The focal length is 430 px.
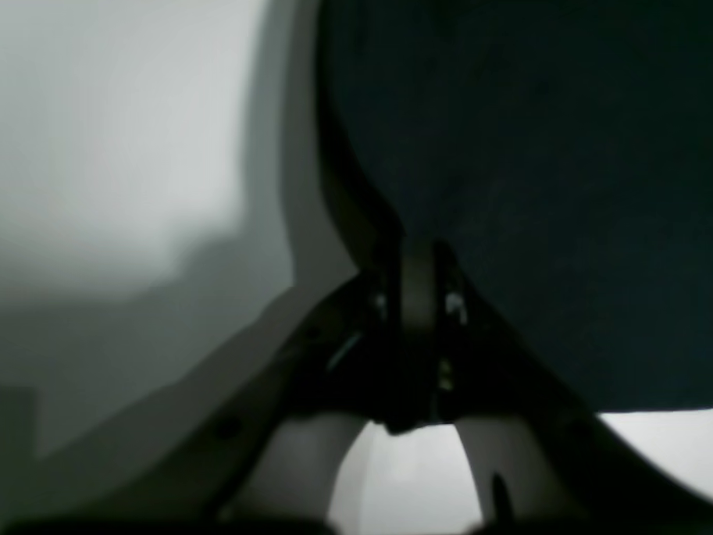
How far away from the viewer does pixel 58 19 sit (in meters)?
0.119

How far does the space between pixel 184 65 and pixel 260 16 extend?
26 mm

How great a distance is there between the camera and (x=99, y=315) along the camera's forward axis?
0.119 m

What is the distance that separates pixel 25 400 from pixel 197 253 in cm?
5.5

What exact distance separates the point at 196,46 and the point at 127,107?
0.082 ft

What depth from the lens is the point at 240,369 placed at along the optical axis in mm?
125

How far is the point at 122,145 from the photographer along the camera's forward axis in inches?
4.76

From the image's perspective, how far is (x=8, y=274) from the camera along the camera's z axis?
0.381 feet

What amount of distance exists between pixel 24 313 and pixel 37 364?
13mm

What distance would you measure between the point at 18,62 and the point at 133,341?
7.6cm

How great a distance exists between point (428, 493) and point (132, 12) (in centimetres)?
16.2

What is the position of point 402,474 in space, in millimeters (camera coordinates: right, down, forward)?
(14, 64, 129)

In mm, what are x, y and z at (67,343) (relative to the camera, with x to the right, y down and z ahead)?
(-74, 20, 118)

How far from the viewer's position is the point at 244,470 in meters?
0.056

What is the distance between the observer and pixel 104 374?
11.9 cm

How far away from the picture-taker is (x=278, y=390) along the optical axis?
2.76 inches

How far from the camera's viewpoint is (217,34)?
0.410 feet

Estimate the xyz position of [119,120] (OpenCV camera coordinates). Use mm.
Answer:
(-62, -39, 121)
